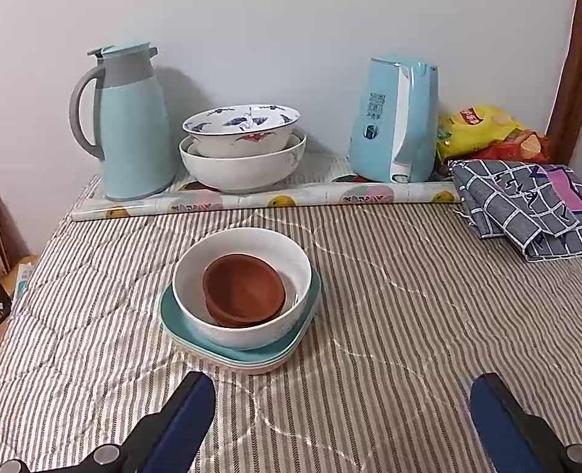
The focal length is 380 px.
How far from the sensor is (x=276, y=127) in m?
0.50

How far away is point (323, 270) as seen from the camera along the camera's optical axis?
0.43 meters

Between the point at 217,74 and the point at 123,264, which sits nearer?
the point at 123,264

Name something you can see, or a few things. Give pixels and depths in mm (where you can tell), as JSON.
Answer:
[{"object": "patterned bowl", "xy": [241, 127]}, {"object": "white bowl", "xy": [243, 292], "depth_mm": 331}]

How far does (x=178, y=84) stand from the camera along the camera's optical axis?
0.61m

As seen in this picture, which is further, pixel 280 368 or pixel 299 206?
pixel 299 206

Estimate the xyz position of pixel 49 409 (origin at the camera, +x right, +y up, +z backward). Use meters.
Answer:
(-0.240, -0.154, -0.280)

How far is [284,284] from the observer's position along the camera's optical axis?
34.1 centimetres

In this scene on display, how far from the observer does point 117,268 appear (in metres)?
0.44

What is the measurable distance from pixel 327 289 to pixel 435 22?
528mm

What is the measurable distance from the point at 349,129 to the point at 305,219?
0.859ft

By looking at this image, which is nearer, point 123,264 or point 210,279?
point 210,279

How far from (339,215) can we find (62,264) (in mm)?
396

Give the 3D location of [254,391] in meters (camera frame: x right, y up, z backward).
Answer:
(-0.034, -0.133, -0.308)

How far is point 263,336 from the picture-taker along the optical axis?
286mm

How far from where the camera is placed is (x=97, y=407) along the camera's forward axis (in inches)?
11.33

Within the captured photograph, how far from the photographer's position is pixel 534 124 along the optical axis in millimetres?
693

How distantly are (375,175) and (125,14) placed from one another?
520 mm
